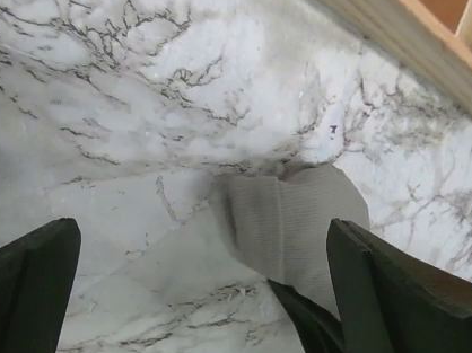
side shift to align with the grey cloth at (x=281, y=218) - 36 millimeters right
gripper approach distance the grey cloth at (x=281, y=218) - 41 millimeters
